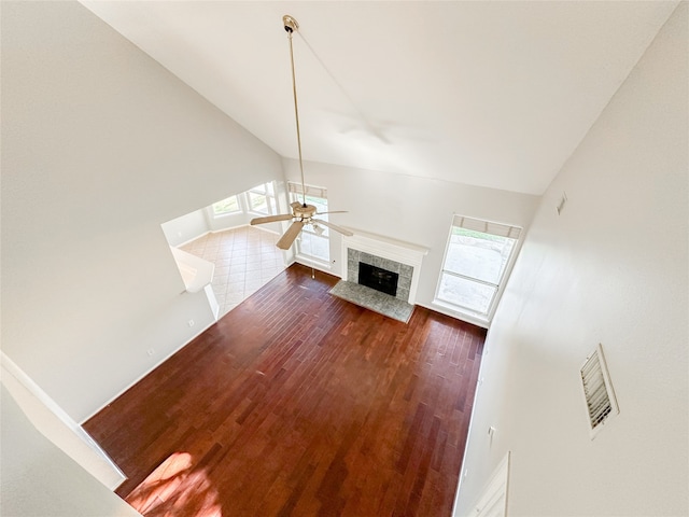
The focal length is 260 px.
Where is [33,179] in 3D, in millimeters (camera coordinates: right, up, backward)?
(-3149, 802, -2662)

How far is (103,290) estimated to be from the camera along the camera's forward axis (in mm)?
3463

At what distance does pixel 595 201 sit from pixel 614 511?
1.50 m

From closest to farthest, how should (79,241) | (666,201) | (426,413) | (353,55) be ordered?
(666,201) < (353,55) < (79,241) < (426,413)

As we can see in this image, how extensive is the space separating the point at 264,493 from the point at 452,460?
7.69 feet

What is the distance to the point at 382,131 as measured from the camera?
126 inches

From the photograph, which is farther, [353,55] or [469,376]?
[469,376]

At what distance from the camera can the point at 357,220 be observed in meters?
5.55

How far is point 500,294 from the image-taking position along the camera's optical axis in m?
4.73

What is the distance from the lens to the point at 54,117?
266cm

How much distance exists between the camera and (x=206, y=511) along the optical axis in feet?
9.61

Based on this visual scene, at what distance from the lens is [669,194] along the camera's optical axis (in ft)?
2.87

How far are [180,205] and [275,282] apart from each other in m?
2.94

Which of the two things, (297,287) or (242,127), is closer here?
(242,127)

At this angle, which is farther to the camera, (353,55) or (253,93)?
(253,93)

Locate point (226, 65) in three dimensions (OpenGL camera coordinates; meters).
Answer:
(-1.30, 2.13, -2.90)

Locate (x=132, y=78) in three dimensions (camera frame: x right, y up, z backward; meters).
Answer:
(-2.48, 2.12, -3.08)

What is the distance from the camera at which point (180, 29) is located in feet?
8.34

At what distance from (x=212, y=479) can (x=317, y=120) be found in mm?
4685

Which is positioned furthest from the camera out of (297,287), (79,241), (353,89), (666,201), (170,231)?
(170,231)

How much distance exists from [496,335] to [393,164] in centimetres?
304

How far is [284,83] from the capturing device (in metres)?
2.85

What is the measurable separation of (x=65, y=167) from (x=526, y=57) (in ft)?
14.2
